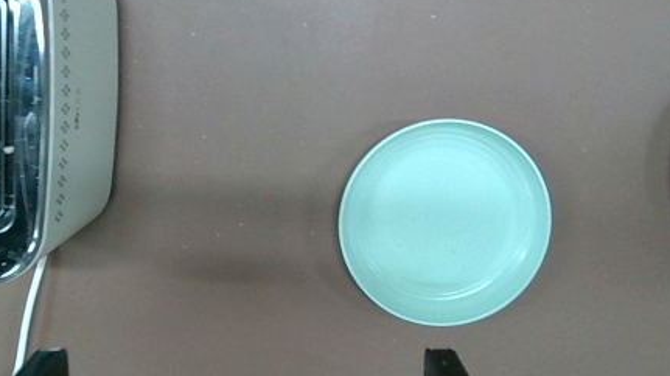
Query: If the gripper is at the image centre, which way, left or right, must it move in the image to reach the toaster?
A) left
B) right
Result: A
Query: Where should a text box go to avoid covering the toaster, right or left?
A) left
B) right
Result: B
